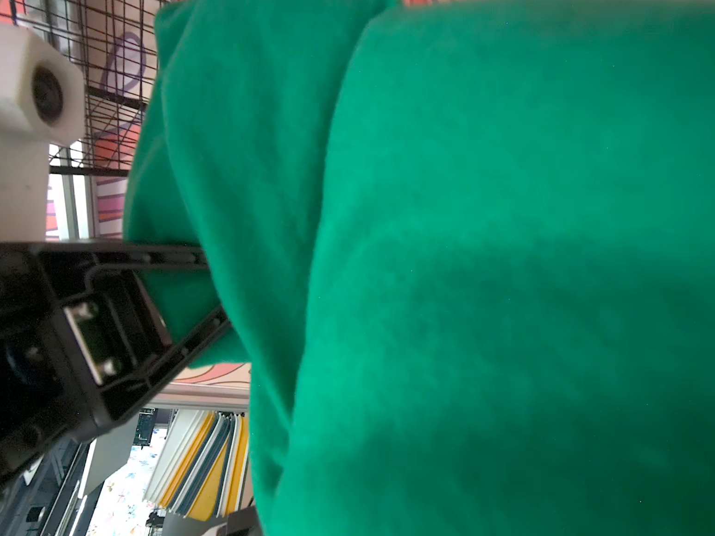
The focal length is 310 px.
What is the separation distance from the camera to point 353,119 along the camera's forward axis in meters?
0.061

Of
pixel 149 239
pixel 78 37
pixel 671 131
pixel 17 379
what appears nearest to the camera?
pixel 671 131

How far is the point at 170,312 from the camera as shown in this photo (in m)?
0.129

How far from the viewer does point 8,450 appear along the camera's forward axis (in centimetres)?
8.7

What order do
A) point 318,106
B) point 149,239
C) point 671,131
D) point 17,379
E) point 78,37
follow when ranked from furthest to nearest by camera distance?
point 78,37
point 149,239
point 17,379
point 318,106
point 671,131

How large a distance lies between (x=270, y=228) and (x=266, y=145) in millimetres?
20

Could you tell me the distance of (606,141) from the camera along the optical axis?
0.145ft

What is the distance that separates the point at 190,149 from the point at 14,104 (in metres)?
0.073

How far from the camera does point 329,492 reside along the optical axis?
5.5cm

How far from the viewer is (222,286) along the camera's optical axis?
88 mm

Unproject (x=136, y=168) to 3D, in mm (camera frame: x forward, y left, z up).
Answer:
(123, 90, 38)

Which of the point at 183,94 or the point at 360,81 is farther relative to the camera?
the point at 183,94

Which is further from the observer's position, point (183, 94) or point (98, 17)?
point (98, 17)

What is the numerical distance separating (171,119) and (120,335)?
7.8 cm

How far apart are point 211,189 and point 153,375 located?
77 millimetres

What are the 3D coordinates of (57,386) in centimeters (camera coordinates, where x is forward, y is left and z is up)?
(10.8, 10.9, -4.0)

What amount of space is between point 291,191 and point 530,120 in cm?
5.3

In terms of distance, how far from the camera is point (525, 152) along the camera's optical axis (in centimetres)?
4.6

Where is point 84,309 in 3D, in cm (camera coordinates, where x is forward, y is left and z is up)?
(10.6, 9.6, -1.4)

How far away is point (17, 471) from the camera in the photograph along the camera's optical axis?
87mm

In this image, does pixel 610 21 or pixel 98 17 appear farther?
pixel 98 17

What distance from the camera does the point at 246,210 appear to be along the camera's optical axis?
84 mm
